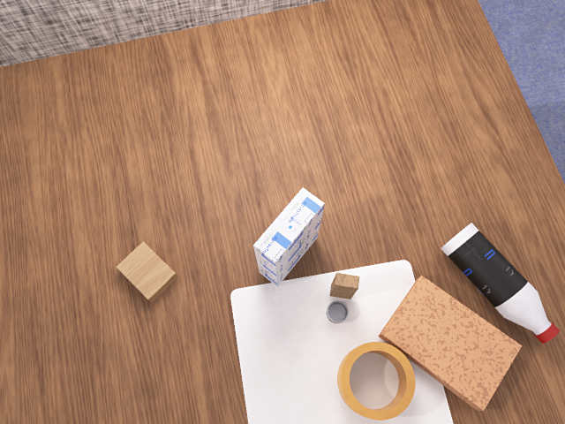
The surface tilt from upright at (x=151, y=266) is 90 degrees.
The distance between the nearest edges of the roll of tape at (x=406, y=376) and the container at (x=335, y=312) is 4 cm.
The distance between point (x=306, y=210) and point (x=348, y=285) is 12 cm.
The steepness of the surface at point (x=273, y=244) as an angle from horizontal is 0 degrees.
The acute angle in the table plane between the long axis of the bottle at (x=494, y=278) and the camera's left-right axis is 52 degrees.
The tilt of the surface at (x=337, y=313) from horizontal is 0 degrees.
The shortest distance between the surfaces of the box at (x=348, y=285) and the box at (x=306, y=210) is 6 cm.
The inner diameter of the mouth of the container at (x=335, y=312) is 3 cm.
